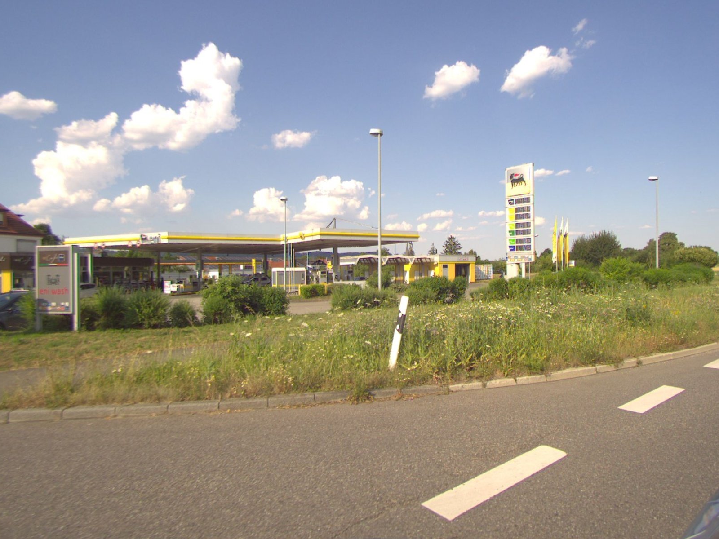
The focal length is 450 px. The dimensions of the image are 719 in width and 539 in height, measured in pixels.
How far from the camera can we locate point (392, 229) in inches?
1705

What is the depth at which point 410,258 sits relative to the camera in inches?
2563

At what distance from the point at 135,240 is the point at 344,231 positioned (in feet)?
65.3

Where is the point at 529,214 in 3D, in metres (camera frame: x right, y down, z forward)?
(8.76, -2.73, 22.53)

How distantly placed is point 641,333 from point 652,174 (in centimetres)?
2921

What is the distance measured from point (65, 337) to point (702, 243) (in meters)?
62.6

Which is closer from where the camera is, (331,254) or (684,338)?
(684,338)

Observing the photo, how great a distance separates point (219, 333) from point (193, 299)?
3353 mm

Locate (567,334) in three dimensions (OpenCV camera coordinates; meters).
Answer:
(3.61, 1.09, 7.57)

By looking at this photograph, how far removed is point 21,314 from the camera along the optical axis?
467 inches

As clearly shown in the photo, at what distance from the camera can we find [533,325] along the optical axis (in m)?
6.66

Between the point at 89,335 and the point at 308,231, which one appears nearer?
the point at 89,335

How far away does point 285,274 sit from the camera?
43662 mm

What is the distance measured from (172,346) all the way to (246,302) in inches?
256

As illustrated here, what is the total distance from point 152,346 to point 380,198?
1313 cm

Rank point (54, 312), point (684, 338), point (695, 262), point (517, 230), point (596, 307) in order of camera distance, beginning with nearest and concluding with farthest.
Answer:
point (684, 338) → point (596, 307) → point (54, 312) → point (517, 230) → point (695, 262)

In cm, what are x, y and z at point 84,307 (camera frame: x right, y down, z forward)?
(-706, 93, 1179)

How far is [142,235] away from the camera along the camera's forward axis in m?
42.9

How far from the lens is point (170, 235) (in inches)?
1640

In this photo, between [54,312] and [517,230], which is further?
[517,230]

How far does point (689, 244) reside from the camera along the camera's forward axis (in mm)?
51796

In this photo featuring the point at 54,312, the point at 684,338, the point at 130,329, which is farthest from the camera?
the point at 130,329

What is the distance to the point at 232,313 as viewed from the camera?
1456cm
